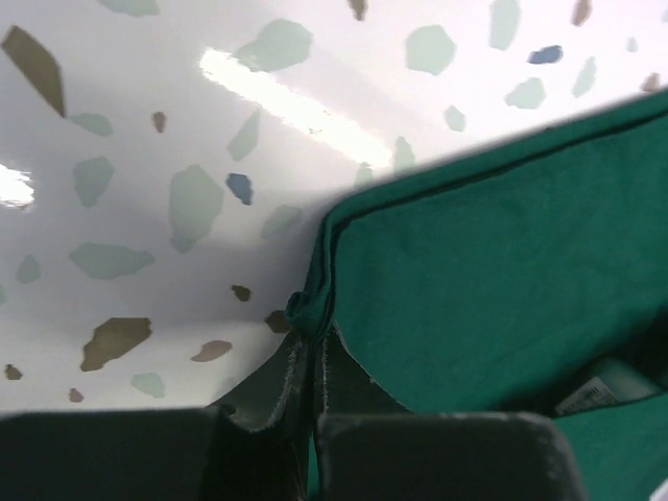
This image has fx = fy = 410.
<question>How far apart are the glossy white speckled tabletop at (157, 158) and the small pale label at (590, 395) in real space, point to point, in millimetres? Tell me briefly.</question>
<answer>Roughly 318 mm in a straight line.</answer>
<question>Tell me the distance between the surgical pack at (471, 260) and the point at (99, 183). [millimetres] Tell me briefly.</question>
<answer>Around 148 mm.</answer>
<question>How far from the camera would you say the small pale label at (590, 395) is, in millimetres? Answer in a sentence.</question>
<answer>The depth is 289 mm.</answer>
